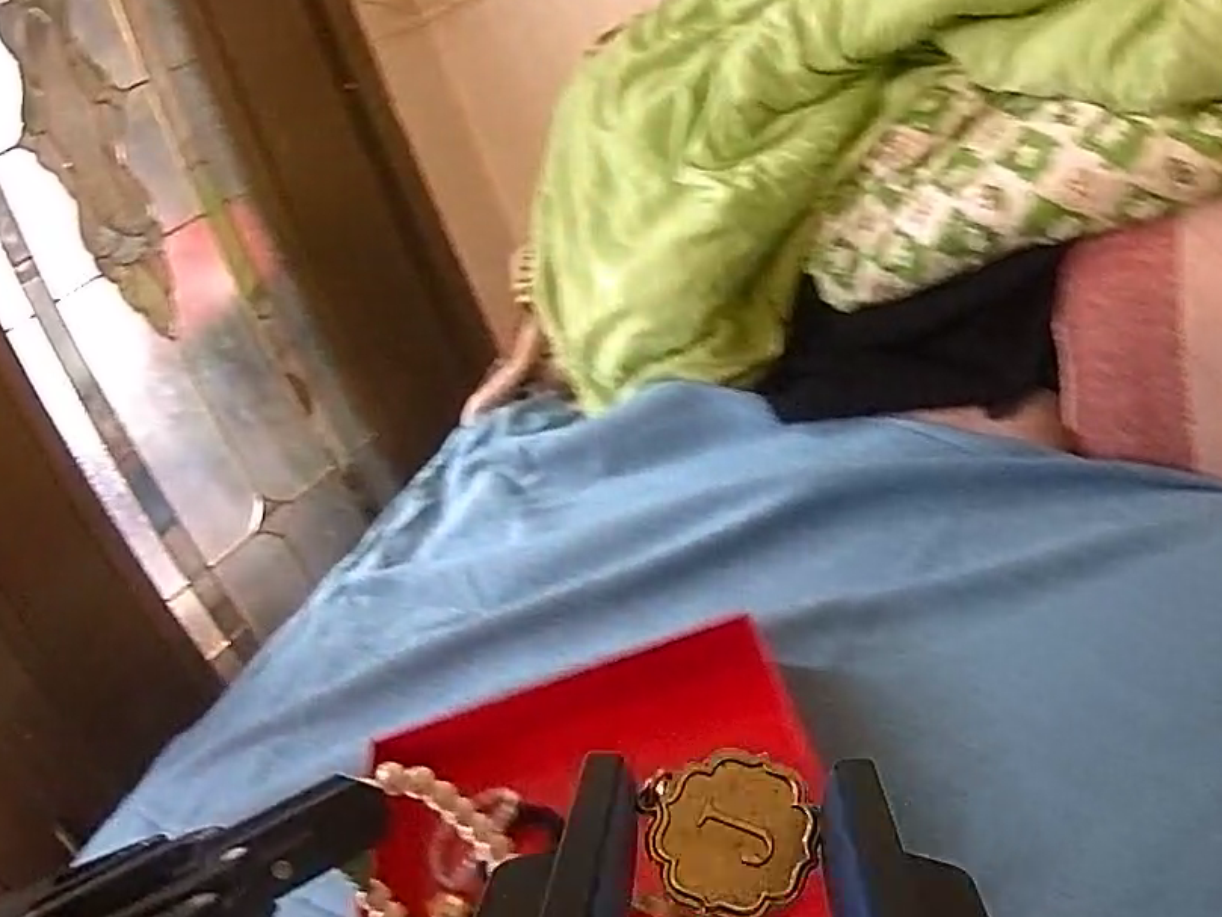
Question: I'm curious how wide the gold pendant seen at 731,825 is.
Answer: About 2.1 cm

Question: Please report the distance between the lens and the gold pendant seen at 731,825.
Answer: About 11.7 cm

